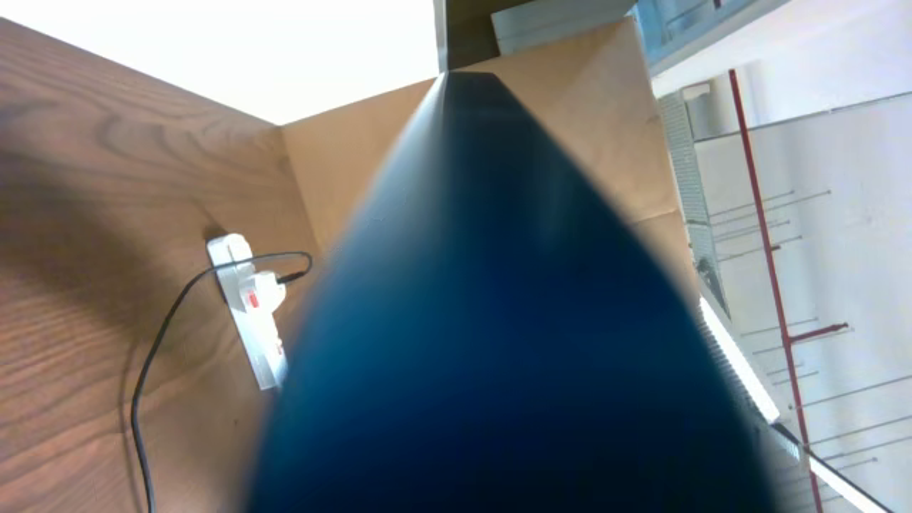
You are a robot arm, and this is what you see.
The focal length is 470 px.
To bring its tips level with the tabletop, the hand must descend 30 cm.
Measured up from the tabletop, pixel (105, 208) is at 0 cm.
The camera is 31 cm above the tabletop.
